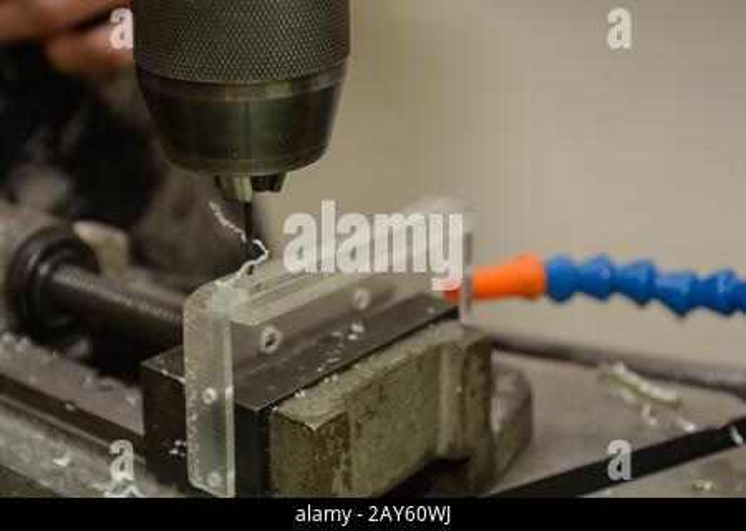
How wide is the black threaded rod at pixel (115, 306), so I know how far to open the claw in centimeters? A rough figure will do. Digits only. 2
How far away does the black threaded rod at pixel (115, 306) sit from the point where this was shot in centimeters? A rough figure will do. Digits only. 79
Along its longest axis, how long is the orange hose segment at pixel (509, 279) in centimeters? A rough figure will do. Digits only. 4
